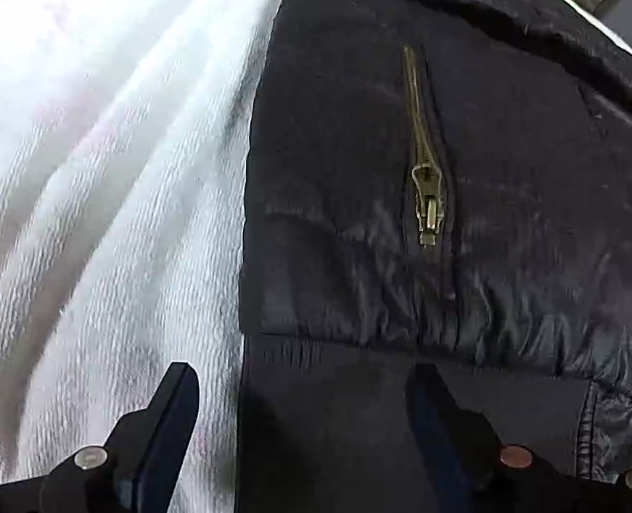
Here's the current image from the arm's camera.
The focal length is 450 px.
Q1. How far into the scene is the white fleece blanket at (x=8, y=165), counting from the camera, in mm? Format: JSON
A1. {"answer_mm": 156}

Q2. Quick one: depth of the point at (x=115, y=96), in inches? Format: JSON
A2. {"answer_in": 7.5}

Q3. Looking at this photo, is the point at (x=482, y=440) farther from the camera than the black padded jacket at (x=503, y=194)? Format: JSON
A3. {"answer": false}

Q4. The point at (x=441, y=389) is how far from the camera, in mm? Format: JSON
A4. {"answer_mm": 99}

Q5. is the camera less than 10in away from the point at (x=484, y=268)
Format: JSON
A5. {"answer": true}

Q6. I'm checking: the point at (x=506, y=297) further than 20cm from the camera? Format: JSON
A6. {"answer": false}

